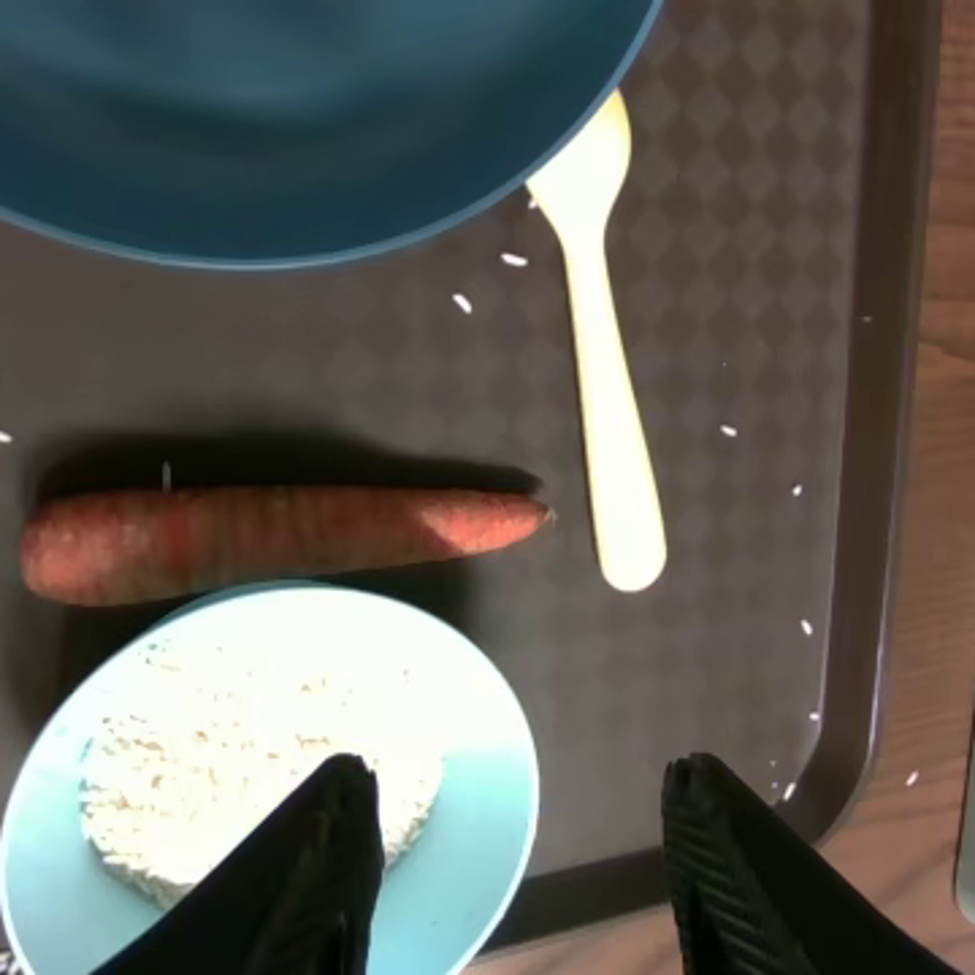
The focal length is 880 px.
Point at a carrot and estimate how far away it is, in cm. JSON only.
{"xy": [131, 545], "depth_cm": 19.7}
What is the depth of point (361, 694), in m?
0.236
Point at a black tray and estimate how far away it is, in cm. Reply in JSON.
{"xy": [304, 375], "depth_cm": 22.6}
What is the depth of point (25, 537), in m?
0.196
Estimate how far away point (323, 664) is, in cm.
23.1
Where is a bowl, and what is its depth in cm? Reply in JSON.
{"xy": [77, 911], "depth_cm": 20.4}
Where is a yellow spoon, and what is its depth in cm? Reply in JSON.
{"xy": [575, 185], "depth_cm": 23.7}
